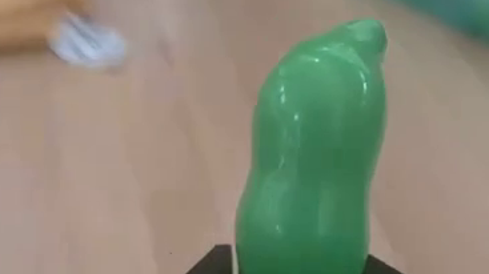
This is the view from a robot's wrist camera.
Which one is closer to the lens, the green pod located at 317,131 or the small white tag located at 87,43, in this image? green pod
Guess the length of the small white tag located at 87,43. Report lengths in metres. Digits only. 0.054
